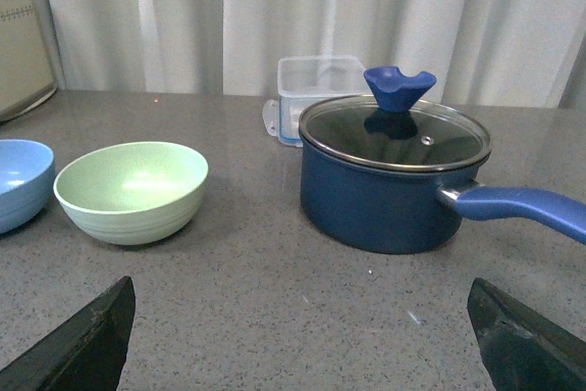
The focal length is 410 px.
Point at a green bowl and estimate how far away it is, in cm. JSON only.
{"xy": [131, 192], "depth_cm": 41.7}
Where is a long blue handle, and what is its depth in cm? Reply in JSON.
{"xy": [552, 209], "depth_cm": 24.5}
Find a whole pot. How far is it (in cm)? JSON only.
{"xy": [419, 184], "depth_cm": 30.7}
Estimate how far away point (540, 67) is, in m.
0.675
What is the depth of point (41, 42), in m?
0.688
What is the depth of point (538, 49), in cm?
66.0
